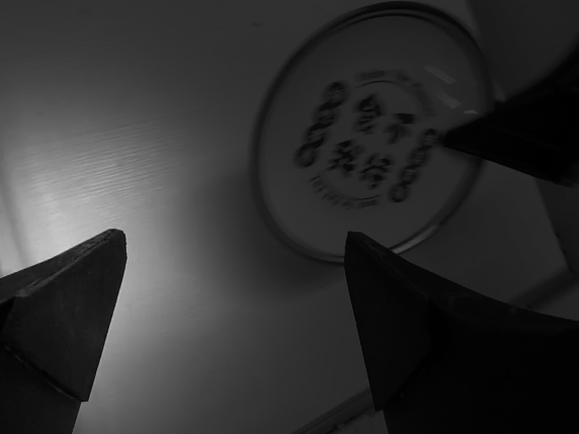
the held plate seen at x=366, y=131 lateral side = right
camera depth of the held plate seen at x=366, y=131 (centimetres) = 31
